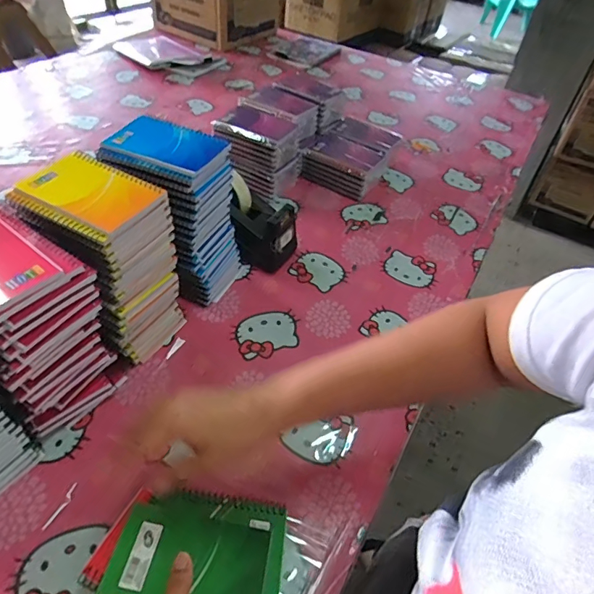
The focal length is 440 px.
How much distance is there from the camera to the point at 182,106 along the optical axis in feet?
3.380

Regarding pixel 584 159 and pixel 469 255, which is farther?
pixel 584 159

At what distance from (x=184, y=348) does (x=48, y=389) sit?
16.7cm

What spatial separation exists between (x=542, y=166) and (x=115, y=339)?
214.4 centimetres

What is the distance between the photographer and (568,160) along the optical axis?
1940 mm

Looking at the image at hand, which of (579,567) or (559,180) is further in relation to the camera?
(559,180)

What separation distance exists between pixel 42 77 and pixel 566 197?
215.0 centimetres

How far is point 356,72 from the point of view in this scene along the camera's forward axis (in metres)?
1.279

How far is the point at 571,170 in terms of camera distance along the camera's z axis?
196.5 centimetres

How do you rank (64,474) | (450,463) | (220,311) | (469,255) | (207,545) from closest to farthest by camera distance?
(207,545) → (64,474) → (220,311) → (469,255) → (450,463)

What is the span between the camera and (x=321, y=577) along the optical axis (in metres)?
0.433

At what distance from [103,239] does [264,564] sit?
12.89 inches

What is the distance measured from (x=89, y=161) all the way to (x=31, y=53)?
2.115 meters

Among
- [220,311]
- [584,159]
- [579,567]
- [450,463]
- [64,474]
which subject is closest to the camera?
[579,567]

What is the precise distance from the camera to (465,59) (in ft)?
7.737

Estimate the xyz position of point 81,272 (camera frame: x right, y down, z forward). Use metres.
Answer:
(-0.197, -0.024, 0.402)

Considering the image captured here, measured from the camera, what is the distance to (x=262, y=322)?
0.615 m

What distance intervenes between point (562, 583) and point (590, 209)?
2.294 metres

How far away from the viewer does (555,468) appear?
224mm

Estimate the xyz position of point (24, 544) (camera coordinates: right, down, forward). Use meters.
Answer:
(-0.252, 0.226, 0.425)

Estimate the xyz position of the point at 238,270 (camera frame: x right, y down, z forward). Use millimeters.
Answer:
(-89, -42, 668)

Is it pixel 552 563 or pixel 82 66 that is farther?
pixel 82 66

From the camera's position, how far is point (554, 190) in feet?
6.740
